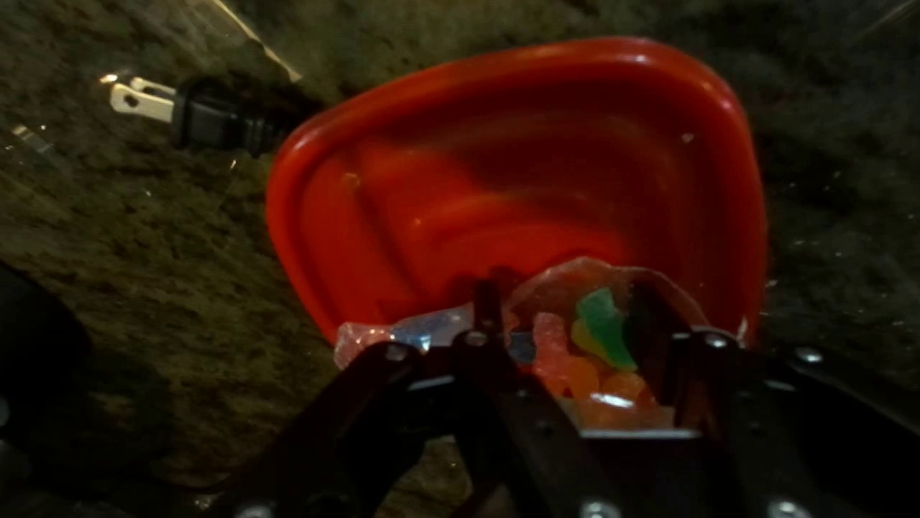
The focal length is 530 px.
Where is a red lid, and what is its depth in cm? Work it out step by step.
Position in the image: (532, 157)
Edge pixels: (267, 195), (759, 181)
Apparent size = sqrt((759 - 267)^2 + (195 - 181)^2) = 492 px
Real size ≈ 15.0 cm
Depth = focal length * real size / apparent size = 530 * 15.0 / 492 = 16.2 cm
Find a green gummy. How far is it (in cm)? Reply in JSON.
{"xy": [595, 308], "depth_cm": 17.7}
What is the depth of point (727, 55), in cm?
13.8
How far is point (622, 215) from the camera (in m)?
0.175
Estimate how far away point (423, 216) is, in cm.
18.5
